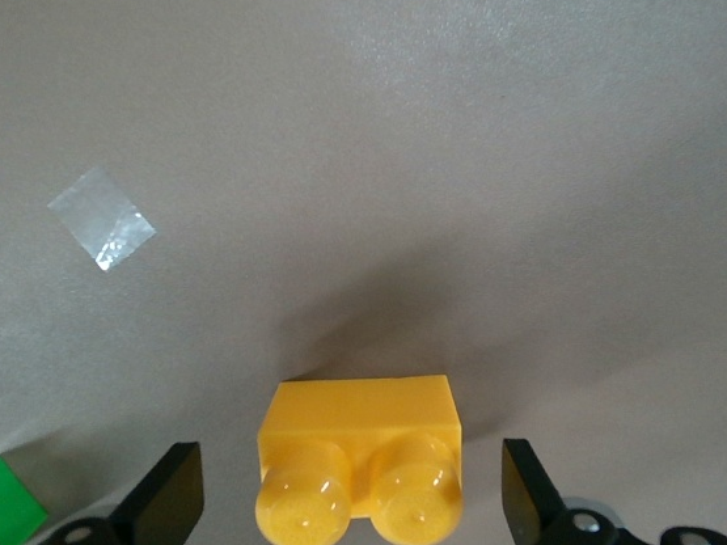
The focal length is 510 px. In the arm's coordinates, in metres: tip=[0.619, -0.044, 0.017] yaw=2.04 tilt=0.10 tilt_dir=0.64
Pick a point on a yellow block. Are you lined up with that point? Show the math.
Yellow block: pixel (359, 464)
Going straight down, the gripper lands at: (354, 450)
Offset right in the picture: about 0.003 m
Offset up in the picture: about 0.001 m
Picture right, in the arm's axes = (cos(yaw), sin(yaw)) = (cos(2.04), sin(2.04)) = (-0.452, 0.892)
Picture up, in the arm's axes = (-sin(yaw), cos(yaw)) = (-0.892, -0.452)
Move = offset right * picture right + offset up * picture up = 0.003 * (-0.452, 0.892) + 0.001 * (-0.892, -0.452) = (-0.002, 0.002) m
Goal = tip + move = (0.619, -0.044) + (-0.002, 0.002) = (0.617, -0.042) m
Distance to move = sqrt((-0.002)^2 + 0.002^2) = 0.003 m
Lined up (within 0.02 m)? 0.003 < 0.02, so yes
